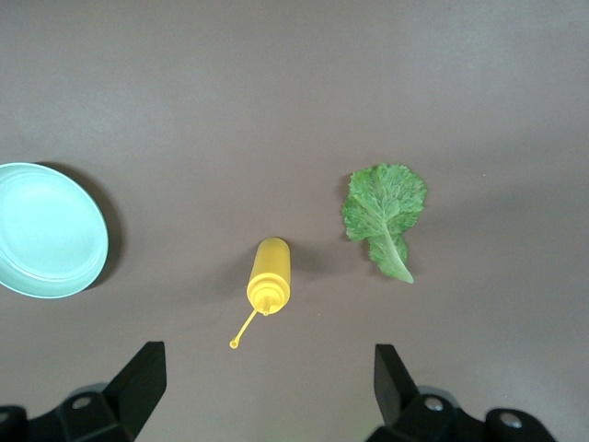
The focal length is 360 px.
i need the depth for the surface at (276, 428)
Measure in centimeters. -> 62.0 centimeters
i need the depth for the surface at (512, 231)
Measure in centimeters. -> 51.9 centimeters
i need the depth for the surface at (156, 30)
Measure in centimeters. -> 44.5 centimeters
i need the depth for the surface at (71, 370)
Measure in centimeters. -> 58.4 centimeters
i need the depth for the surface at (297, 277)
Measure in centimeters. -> 53.9 centimeters
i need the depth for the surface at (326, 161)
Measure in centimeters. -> 49.1 centimeters
